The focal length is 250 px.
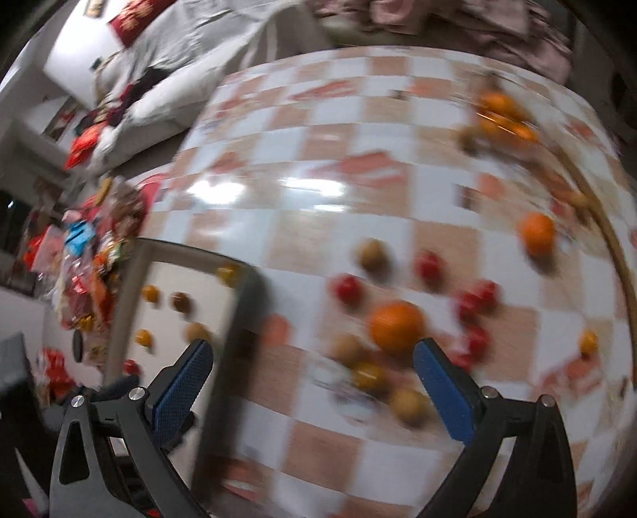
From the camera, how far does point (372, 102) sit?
25.4 centimetres

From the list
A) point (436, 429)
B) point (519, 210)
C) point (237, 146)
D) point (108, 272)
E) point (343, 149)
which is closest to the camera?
point (436, 429)

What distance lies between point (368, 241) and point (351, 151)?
0.120m

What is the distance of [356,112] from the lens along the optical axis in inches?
10.07

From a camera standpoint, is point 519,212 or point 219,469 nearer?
point 519,212

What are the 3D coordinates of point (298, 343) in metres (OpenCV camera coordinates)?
(-0.012, 0.061, 0.202)

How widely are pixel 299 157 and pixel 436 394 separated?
262 mm

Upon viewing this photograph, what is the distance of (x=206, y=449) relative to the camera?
0.578ft

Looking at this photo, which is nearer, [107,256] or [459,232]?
[459,232]

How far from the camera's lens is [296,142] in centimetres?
26.9

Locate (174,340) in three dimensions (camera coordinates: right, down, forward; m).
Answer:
(-0.156, 0.077, 0.239)

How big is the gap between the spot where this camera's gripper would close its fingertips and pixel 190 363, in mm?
67

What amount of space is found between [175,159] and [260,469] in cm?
47.7

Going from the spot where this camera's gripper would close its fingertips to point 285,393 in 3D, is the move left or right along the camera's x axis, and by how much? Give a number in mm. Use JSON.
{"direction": "left", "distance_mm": 24}

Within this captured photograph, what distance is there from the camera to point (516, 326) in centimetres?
14.5

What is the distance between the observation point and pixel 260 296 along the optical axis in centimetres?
22.6

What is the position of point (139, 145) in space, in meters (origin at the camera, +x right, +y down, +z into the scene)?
(-1.294, -0.946, 1.314)

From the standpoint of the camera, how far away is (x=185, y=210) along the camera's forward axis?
302 millimetres

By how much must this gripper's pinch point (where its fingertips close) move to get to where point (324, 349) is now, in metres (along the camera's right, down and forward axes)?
(0.009, 0.027, 0.065)

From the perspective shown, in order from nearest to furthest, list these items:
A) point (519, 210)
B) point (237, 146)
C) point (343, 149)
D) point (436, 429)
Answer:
point (436, 429) < point (519, 210) < point (343, 149) < point (237, 146)

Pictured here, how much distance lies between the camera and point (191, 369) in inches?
3.36

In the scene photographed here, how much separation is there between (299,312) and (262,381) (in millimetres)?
72

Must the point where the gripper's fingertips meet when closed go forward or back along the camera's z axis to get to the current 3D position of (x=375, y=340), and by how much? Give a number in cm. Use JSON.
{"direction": "forward", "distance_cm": 3.2}

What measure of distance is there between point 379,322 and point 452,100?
29.4cm

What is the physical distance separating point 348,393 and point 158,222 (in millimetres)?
350

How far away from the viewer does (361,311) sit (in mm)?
193

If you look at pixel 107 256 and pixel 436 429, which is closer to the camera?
pixel 436 429
